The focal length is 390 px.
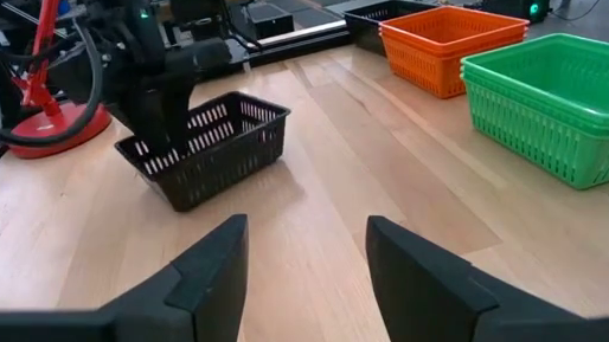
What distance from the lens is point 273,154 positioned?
0.39 m

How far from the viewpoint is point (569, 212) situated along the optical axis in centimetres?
28.7

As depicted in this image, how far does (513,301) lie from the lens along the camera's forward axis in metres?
0.06

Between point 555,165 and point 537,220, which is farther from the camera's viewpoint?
point 555,165

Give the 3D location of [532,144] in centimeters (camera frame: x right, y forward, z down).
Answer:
(18.9, 33.0, -2.2)

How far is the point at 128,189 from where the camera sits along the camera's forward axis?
0.40m

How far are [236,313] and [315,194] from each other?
0.26 meters

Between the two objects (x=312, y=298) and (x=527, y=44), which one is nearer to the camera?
(x=312, y=298)

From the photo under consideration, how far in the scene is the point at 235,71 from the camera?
692 millimetres

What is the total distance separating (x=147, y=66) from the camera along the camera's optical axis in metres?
0.32

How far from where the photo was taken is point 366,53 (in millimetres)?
670

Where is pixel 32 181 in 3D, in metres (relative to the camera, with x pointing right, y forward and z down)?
(-0.342, 0.449, 0.013)

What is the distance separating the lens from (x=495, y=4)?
139.76 inches

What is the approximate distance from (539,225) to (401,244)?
243mm

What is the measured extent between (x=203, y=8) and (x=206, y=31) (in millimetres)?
44

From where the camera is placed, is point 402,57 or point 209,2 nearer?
point 402,57

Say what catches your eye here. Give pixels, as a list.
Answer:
- black basket (215, 146)

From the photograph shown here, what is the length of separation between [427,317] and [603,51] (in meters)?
0.40
